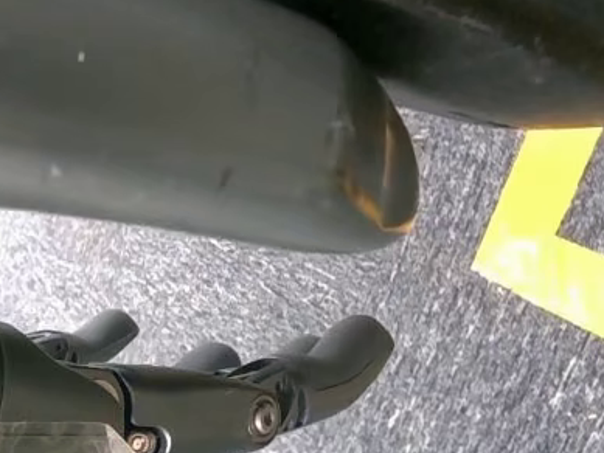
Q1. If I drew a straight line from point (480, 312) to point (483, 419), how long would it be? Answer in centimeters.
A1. Around 9.1 centimeters, point to point.

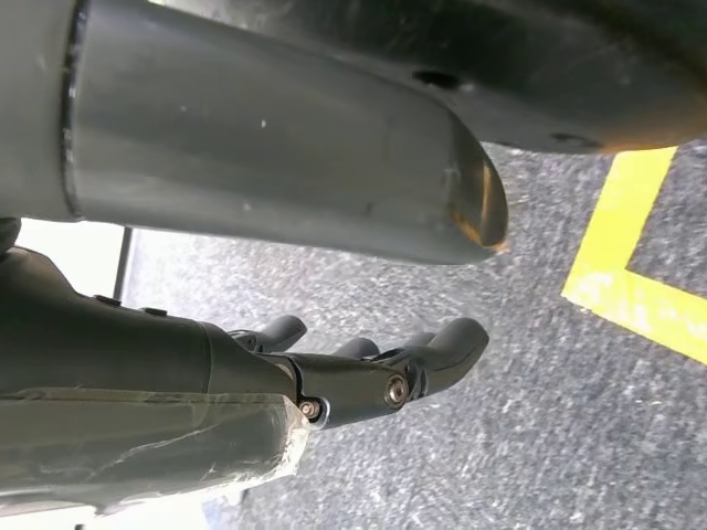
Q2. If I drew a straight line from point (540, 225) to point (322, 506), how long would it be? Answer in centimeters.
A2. Around 61.2 centimeters, point to point.

